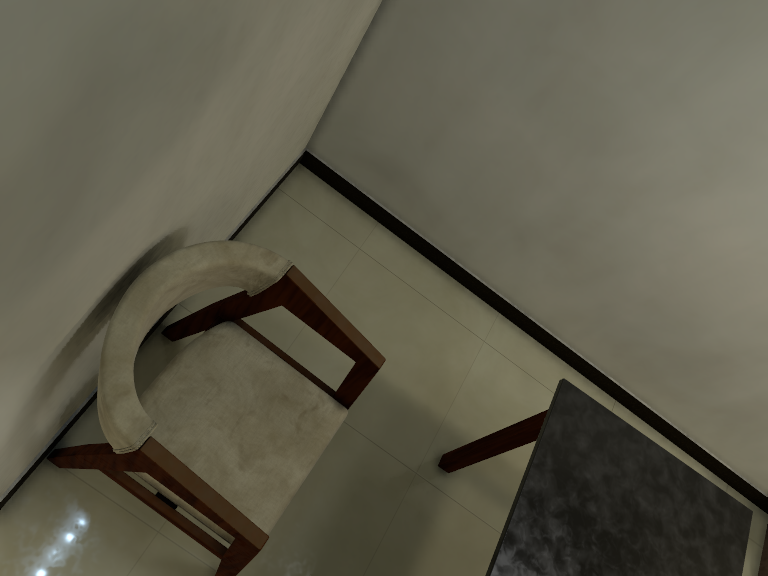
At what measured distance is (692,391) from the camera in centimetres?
263.8

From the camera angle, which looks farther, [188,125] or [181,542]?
[181,542]

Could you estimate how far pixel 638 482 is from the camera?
1.843 meters

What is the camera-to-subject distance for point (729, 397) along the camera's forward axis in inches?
100.99

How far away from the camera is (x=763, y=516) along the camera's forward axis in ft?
9.684

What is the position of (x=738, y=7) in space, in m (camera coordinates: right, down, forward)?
(0.801, -0.634, 1.604)

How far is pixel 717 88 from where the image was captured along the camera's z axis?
1762 millimetres

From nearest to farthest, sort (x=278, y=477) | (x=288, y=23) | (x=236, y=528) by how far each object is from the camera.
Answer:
(x=288, y=23)
(x=236, y=528)
(x=278, y=477)

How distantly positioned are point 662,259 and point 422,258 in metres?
0.915

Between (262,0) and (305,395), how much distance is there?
1.092m

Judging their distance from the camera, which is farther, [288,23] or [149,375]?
[149,375]

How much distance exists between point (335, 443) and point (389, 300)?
1.928 ft

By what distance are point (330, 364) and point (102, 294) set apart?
1.154m

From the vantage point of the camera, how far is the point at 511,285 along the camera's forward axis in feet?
8.825

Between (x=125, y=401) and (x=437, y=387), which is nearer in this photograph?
(x=125, y=401)

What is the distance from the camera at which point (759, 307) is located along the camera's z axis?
2200 mm

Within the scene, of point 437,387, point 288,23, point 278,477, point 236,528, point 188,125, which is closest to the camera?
point 188,125

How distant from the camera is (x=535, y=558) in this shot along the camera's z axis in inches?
64.71

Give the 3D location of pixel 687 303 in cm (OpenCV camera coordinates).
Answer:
(99.7, 5.1, 233.0)

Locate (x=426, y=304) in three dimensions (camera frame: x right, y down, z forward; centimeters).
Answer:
(16.3, 6.3, 271.7)

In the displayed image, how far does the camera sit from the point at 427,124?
2.302m

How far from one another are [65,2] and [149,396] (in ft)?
4.202

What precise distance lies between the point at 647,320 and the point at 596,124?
0.813m
